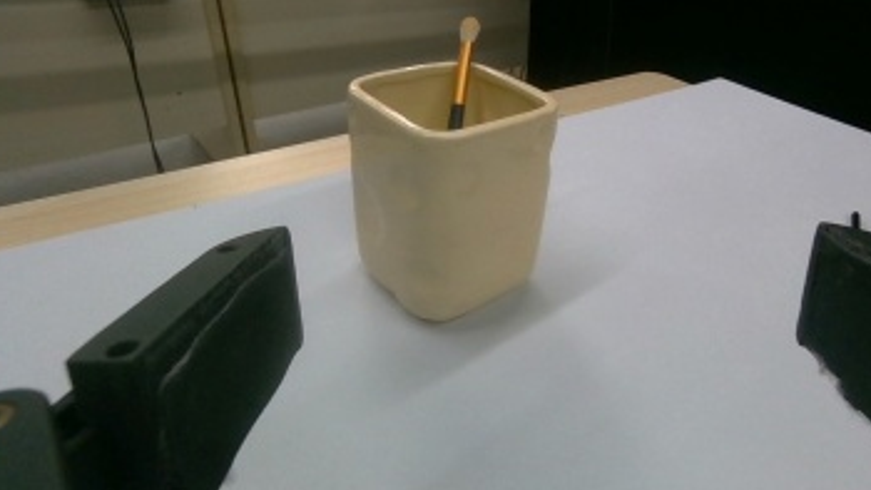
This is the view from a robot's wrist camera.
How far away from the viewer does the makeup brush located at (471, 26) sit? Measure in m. approximately 0.29 m
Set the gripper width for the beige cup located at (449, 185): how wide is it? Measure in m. approximately 0.10 m
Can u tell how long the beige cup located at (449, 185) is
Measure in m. approximately 0.14 m
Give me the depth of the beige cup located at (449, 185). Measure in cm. approximately 23 cm
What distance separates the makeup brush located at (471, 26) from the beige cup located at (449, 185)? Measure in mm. approximately 111 mm
